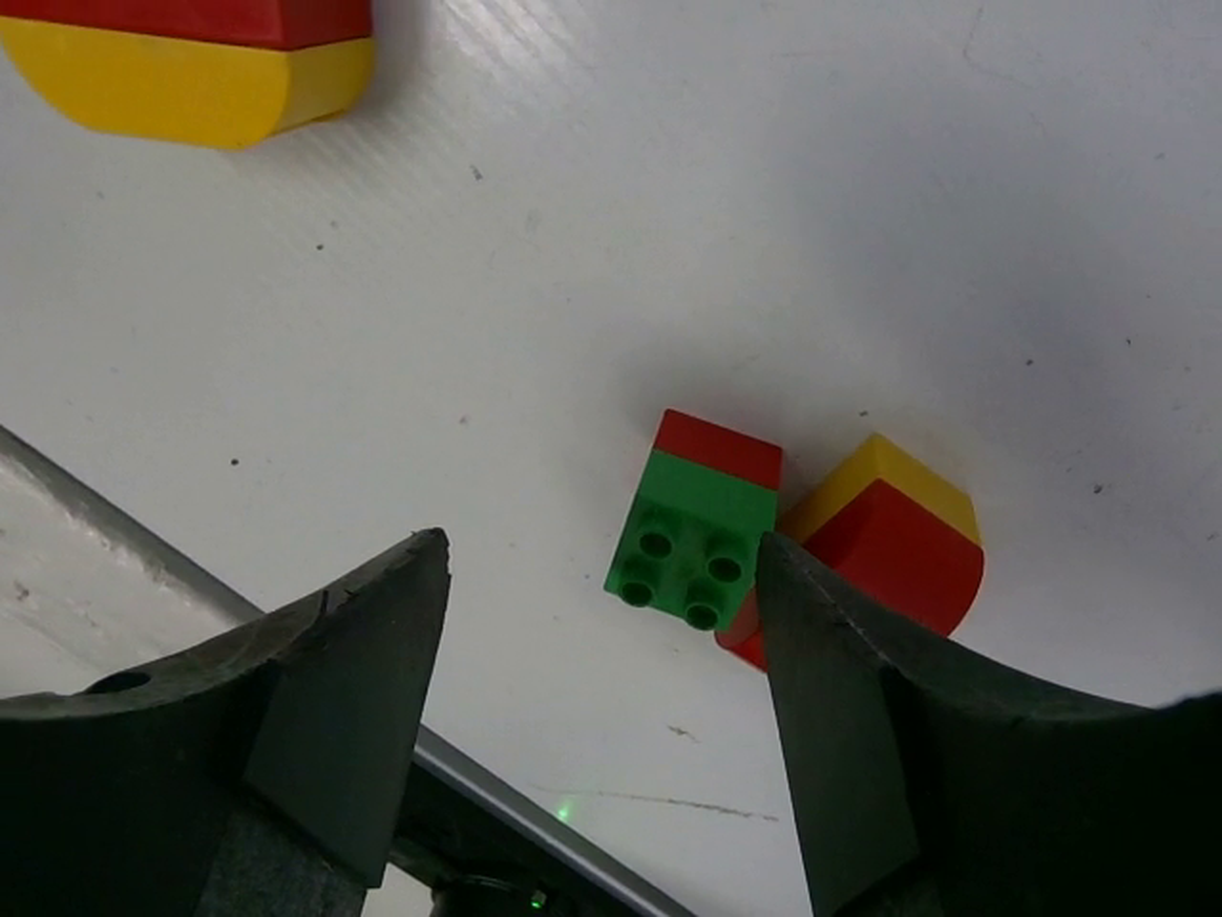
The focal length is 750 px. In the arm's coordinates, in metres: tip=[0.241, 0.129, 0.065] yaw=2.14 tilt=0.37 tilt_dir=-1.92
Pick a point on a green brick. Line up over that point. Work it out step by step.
Green brick: pixel (697, 520)
Spot straight below the gripper: (635, 459)
Error right in the picture ≈ 0.018 m
Error up in the picture ≈ -0.004 m
Picture right, in the arm's axes = (cos(yaw), sin(yaw)) = (cos(2.14), sin(2.14)) = (-0.539, 0.842)
Picture up, in the arm's axes = (-sin(yaw), cos(yaw)) = (-0.842, -0.539)
Move = error right × picture right + error up × picture up = 0.018 × (-0.539, 0.842) + (-0.004) × (-0.842, -0.539) = (-0.006, 0.017) m
Target = tip + move = (0.241, 0.129) + (-0.006, 0.017) = (0.235, 0.146) m
Distance to move = √((-0.006)² + 0.017²) = 0.018 m
Lined up before moving (within 0.02 m)? 0.018 < 0.02, so yes
